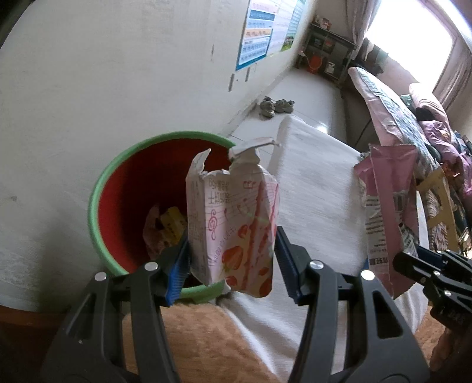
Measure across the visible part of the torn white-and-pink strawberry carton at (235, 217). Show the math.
True size ~ 5.0 cm
Opposite edges: (187, 219), (277, 217)
Apparent size = sqrt((277 - 187)**2 + (219 - 217)**2) = 90 px
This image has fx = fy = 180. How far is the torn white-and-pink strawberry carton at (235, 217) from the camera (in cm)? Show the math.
Distance = focal length * true size / apparent size = 180 * 5.0 / 90 = 10.0 cm
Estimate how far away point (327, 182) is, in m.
0.311
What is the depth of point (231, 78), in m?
0.653
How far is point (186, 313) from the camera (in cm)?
13.6
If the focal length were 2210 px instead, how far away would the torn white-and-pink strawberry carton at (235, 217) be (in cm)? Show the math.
Distance = focal length * true size / apparent size = 2210 * 5.0 / 90 = 122.8 cm
